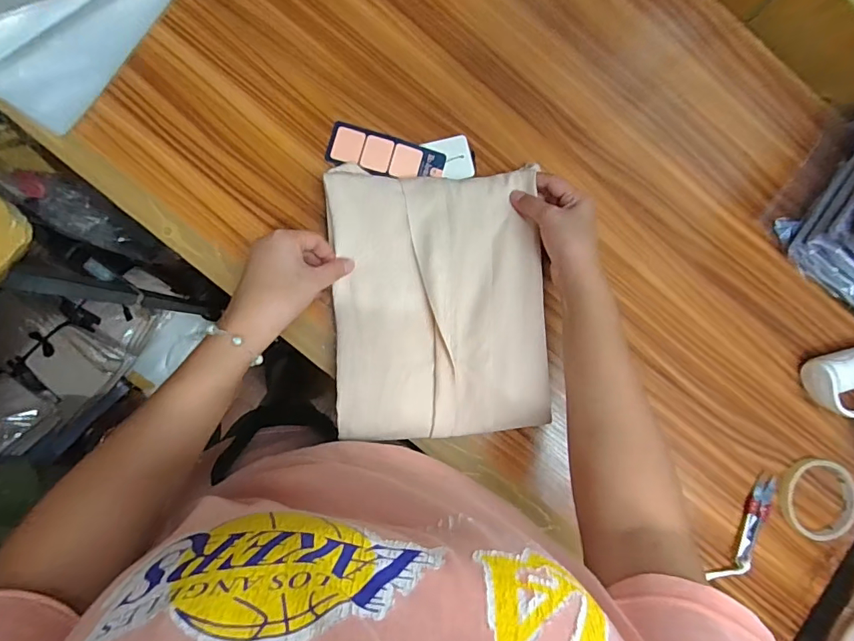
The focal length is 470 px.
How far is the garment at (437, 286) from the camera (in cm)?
45.5
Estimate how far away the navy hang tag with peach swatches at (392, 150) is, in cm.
48.8
